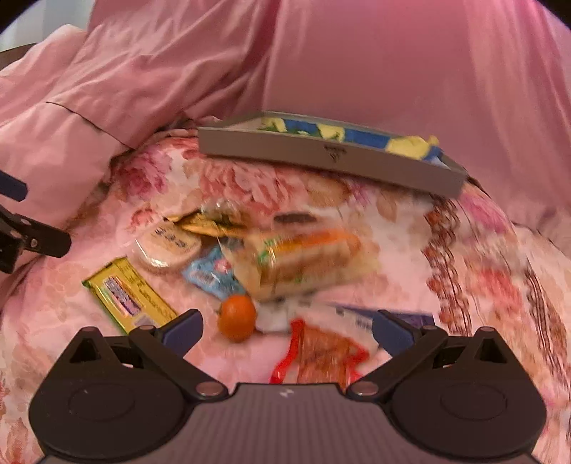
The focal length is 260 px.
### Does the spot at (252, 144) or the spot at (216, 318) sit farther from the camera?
the spot at (252, 144)

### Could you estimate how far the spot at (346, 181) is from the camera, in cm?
31.4 cm

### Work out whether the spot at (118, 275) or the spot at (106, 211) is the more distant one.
the spot at (106, 211)

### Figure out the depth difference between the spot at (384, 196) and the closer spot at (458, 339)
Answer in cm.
23.1 cm

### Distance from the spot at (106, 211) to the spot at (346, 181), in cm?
34.1 cm

